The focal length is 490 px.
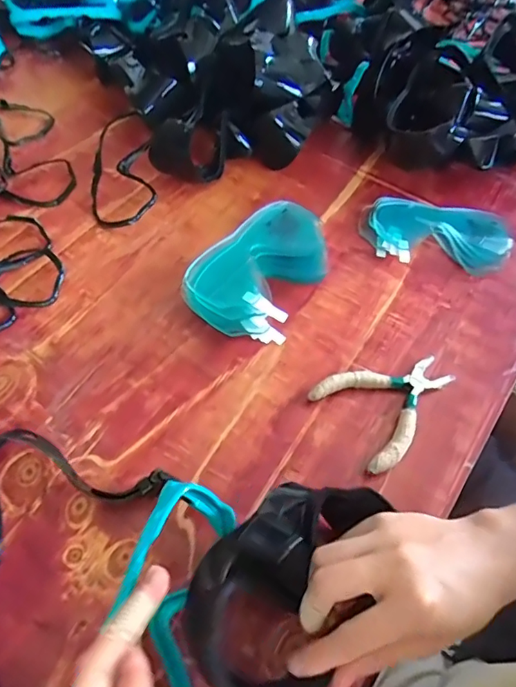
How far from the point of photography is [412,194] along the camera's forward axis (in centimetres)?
60.9

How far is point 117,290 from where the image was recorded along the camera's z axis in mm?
506

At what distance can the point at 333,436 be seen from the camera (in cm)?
43.1

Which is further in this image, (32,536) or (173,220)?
(173,220)

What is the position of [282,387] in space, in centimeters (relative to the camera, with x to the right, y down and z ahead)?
(2.3, 4.1, 45.9)

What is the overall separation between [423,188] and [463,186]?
0.197ft

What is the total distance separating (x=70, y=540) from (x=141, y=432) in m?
0.10

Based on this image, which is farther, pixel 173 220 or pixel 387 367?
pixel 173 220

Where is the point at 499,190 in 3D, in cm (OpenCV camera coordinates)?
(31.2, -19.8, 63.1)

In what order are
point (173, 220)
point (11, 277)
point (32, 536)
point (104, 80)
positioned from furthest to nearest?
point (104, 80) → point (173, 220) → point (11, 277) → point (32, 536)

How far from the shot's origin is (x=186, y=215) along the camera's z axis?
57.7 centimetres

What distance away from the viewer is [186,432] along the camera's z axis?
0.43 m

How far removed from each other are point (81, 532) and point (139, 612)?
13.6 cm

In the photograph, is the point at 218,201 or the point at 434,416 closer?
the point at 434,416

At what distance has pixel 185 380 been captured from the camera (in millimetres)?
457

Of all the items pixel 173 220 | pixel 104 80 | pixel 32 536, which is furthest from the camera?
pixel 104 80

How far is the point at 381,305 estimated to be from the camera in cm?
51.6

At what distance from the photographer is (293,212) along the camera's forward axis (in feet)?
1.66

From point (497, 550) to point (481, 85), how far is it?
522 millimetres

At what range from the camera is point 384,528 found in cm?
31.0

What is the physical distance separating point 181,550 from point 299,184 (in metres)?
0.44

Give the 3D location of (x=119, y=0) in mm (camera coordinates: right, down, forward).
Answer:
(-212, -525, 726)

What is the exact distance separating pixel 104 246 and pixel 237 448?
278 mm
